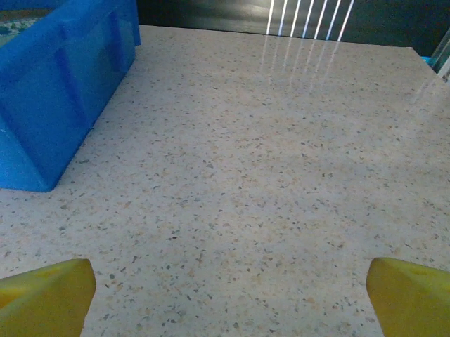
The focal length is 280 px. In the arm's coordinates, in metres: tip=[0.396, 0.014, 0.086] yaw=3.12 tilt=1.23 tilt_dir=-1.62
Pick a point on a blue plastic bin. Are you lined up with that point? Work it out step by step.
Blue plastic bin: pixel (63, 68)
Spot straight below the gripper: (218, 332)
Error right in the image ≈ -0.111 m
Error up in the image ≈ 0.137 m
Image right, in the arm's axes = (cos(yaw), sin(yaw)) = (cos(3.12), sin(3.12)) = (-1.000, 0.022)
Image up, in the arm's axes = (-sin(yaw), cos(yaw)) = (-0.022, -1.000)
Move = error right · image right + error up · image up = -0.111 · (-1.000, 0.022) + 0.137 · (-0.022, -1.000) = (0.108, -0.139) m
Goal = tip + move = (0.396, 0.014) + (0.108, -0.139) = (0.504, -0.125) m
Length of the move = √(0.108² + (-0.139)²) = 0.176 m
Lined up (within 0.02 m)? 0.176 ≥ 0.02, so no
